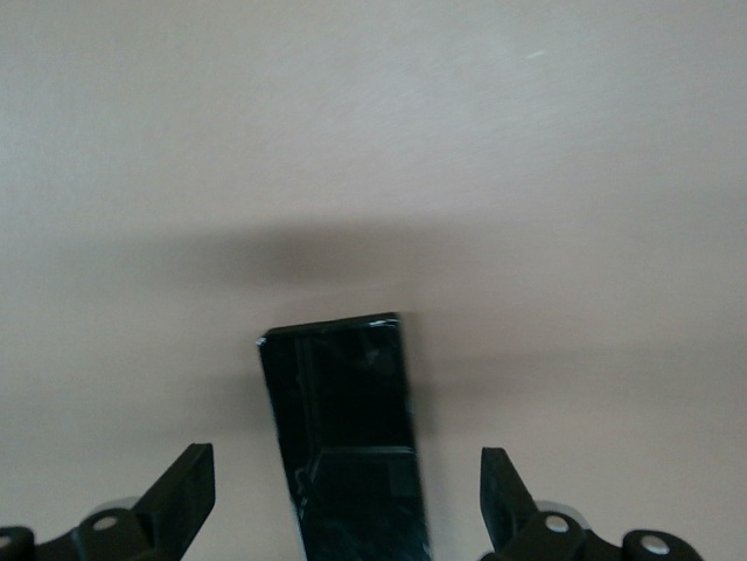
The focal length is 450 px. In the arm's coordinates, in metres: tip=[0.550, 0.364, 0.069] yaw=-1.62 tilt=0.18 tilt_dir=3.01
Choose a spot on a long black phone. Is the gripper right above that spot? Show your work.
Long black phone: at (344, 434)
Spot straight below the gripper: (357, 381)
Error right in the picture ≈ -0.008 m
Error up in the picture ≈ -0.028 m
Picture right, in the arm's axes = (cos(yaw), sin(yaw)) = (cos(-1.62), sin(-1.62)) = (-0.049, -0.999)
Picture up, in the arm's axes = (-sin(yaw), cos(yaw)) = (0.999, -0.049)
Move = error right × picture right + error up × picture up = -0.008 × (-0.049, -0.999) + (-0.028) × (0.999, -0.049) = (-0.028, 0.009) m
Goal = tip + move = (0.550, 0.364) + (-0.028, 0.009) = (0.522, 0.373) m
Distance to move = √((-0.028)² + 0.009²) = 0.029 m
Lined up (within 0.02 m)? 0.029 ≥ 0.02, so no
